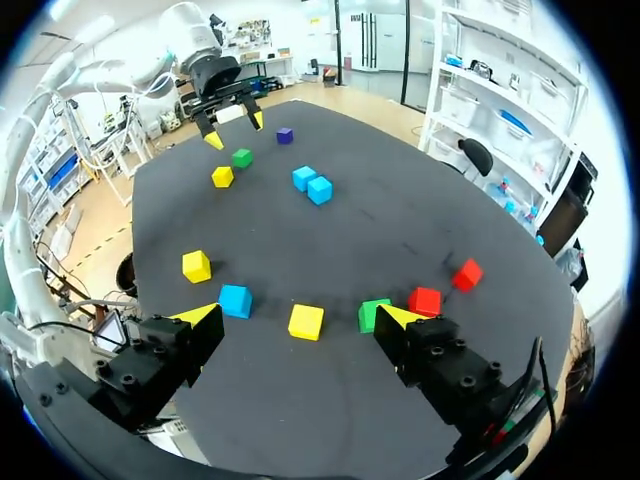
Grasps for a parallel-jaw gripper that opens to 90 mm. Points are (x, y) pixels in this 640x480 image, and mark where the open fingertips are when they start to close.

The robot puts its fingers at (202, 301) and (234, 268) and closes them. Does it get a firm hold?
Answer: No

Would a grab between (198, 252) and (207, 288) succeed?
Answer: Yes

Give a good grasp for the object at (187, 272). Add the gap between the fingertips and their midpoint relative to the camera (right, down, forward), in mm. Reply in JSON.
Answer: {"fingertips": [[181, 274], [220, 261]], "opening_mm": 66, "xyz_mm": [-151, 50, 270]}

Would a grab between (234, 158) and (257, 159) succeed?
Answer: Yes

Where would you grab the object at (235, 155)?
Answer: [[234, 168], [253, 154]]

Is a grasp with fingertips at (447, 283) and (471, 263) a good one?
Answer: Yes

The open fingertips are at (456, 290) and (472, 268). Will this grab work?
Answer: Yes

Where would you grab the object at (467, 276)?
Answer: [[453, 262], [473, 297]]

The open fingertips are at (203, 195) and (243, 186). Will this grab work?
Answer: No

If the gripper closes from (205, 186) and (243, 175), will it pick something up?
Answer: Yes

